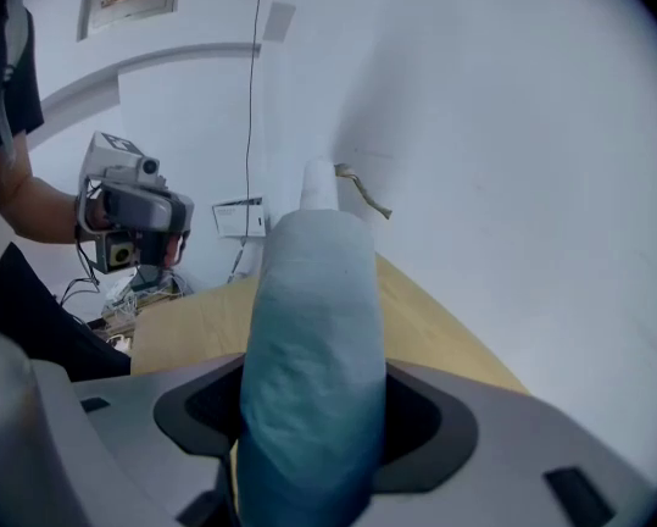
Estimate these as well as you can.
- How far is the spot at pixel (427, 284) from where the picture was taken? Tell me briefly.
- 40.5 cm from the camera.
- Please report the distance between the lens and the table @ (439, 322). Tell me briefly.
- About 34.0 cm.
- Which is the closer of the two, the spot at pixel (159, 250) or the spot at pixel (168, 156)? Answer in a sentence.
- The spot at pixel (159, 250) sits closer.
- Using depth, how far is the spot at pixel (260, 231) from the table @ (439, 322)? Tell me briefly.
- roughly 111.5 cm
